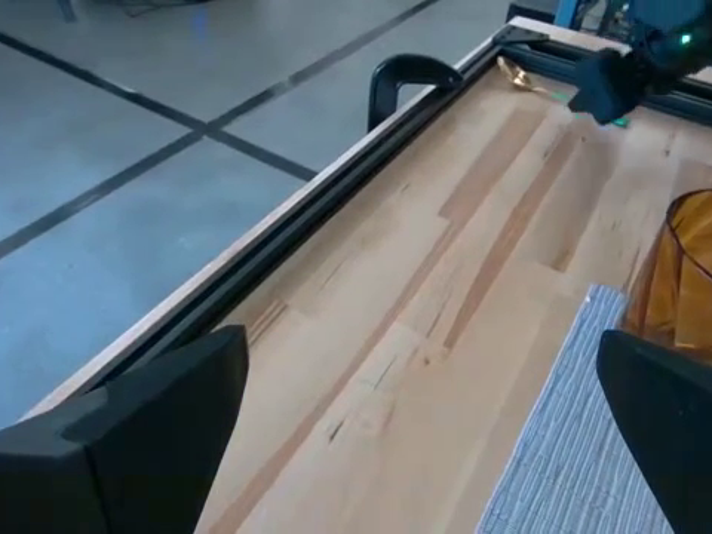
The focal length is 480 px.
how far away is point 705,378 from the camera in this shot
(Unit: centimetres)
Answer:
8
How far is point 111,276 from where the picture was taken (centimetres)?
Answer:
156
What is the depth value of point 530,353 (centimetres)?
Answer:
32
